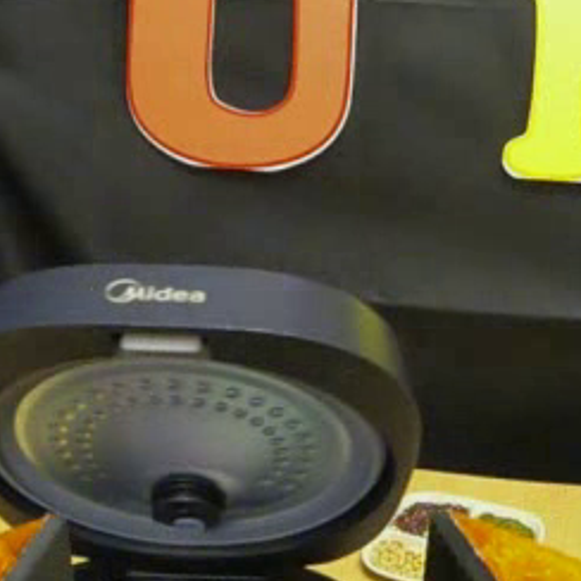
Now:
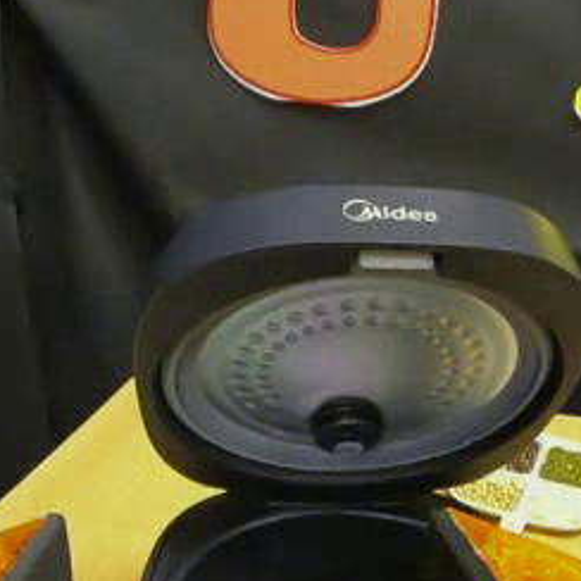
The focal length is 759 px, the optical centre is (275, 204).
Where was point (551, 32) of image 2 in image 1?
[475, 84]
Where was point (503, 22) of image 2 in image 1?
[424, 76]
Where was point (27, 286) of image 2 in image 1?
out of view
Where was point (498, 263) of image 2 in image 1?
[276, 345]
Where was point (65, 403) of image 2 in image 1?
hidden
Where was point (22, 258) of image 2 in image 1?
out of view
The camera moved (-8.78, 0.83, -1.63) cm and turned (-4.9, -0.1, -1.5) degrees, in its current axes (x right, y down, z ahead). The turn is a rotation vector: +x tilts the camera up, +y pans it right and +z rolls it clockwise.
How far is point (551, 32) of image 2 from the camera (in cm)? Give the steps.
Match in image 1: (475, 84)
Lens distortion: too large to triangulate
Depth: about 78.5 cm
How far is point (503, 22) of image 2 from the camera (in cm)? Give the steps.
Match in image 1: (424, 76)
Lens distortion: too large to triangulate
Depth: about 79.7 cm
